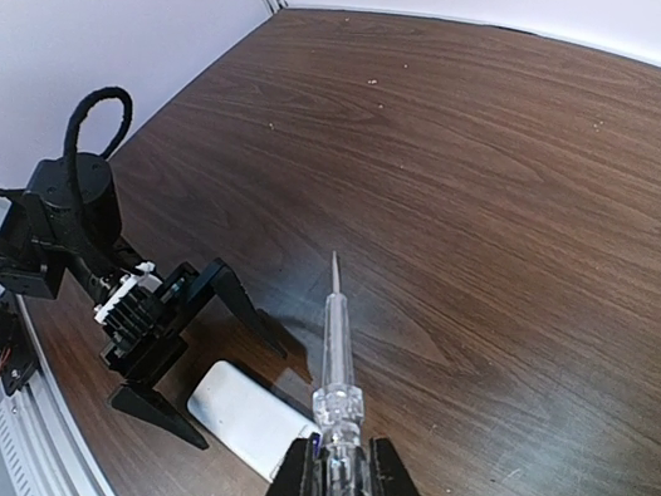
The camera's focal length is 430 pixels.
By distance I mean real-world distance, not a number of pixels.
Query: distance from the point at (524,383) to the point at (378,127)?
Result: Roughly 12.1 inches in a straight line.
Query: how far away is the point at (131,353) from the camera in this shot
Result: Maybe 11.5 inches.
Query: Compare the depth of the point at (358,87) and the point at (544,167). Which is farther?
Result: The point at (358,87) is further.
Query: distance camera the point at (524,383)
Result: Maybe 10.3 inches.
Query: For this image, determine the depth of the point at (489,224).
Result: Somewhere near 13.5 inches.
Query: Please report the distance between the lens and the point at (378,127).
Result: Roughly 17.9 inches.
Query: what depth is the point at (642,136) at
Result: That's 13.1 inches.
